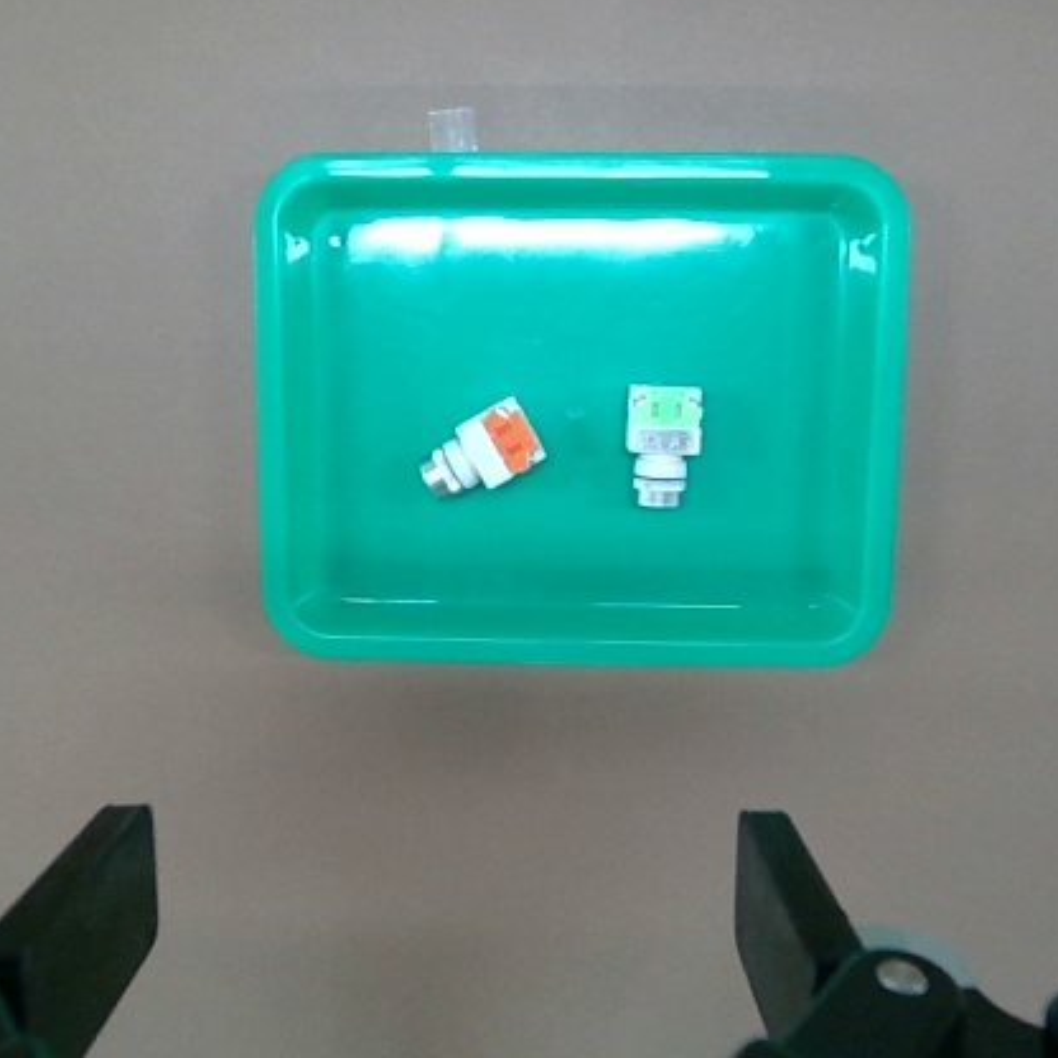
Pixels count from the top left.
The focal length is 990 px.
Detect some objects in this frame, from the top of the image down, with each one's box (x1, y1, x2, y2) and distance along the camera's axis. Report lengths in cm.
- green plastic tray: [254, 153, 910, 666]; 53.2 cm
- white connector with green: [626, 384, 704, 509]; 50.6 cm
- white connector with orange: [422, 397, 547, 496]; 50.9 cm

